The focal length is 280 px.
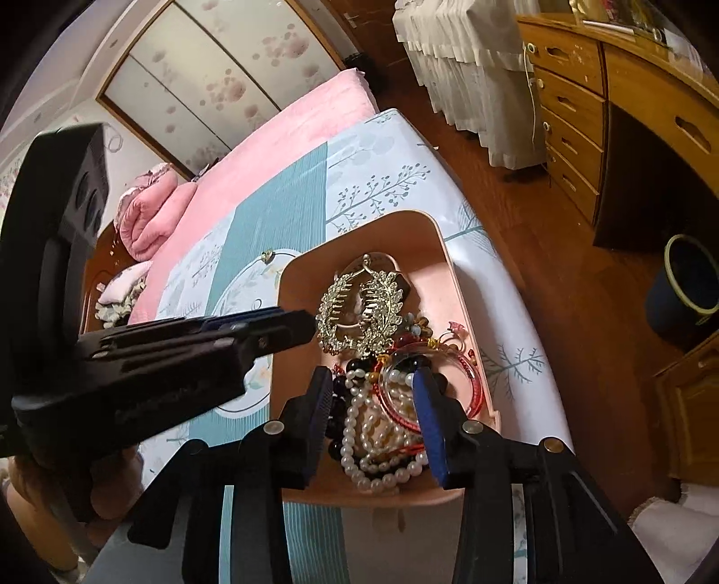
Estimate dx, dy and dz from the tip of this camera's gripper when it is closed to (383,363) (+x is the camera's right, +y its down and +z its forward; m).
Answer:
(0.006, -0.006, 0.025)

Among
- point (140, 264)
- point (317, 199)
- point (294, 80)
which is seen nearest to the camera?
point (317, 199)

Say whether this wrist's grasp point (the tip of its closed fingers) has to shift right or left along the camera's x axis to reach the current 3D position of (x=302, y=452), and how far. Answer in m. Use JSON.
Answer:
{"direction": "left", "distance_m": 0.020}

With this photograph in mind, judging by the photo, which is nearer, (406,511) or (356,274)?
(406,511)

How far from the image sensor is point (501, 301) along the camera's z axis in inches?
6.57

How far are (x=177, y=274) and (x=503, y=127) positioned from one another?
116.1 centimetres

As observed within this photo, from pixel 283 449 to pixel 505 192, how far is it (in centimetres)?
121.4

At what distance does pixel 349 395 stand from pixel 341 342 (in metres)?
0.037

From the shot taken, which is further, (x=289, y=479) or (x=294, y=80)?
(x=294, y=80)

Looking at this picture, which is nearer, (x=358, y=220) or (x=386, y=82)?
(x=358, y=220)

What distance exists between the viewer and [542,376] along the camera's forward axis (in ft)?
0.444

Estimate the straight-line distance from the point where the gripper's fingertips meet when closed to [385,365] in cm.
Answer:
2.7

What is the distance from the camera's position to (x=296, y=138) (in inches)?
36.44

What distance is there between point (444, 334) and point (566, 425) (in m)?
0.099

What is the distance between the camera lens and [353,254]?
0.687 ft

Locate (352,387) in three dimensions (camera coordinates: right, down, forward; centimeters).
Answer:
(-1.3, 5.2, 17.6)

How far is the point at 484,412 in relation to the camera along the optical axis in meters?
0.138

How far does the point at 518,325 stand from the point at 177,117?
330.6 cm

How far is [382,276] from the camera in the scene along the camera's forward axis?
18.3 centimetres

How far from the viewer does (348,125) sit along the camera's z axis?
0.716 meters

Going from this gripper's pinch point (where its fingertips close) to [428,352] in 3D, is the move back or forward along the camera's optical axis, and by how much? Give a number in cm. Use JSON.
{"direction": "forward", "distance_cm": 3.5}

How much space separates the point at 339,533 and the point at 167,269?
1.411 m

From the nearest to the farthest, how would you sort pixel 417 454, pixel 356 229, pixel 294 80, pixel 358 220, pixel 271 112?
1. pixel 417 454
2. pixel 356 229
3. pixel 358 220
4. pixel 294 80
5. pixel 271 112

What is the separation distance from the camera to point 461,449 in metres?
0.071

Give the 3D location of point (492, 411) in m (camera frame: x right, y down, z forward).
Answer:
(0.050, 0.042, 0.100)

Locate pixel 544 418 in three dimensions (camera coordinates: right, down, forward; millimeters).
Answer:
(97, 61, 124)

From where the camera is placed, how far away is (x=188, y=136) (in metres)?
2.015
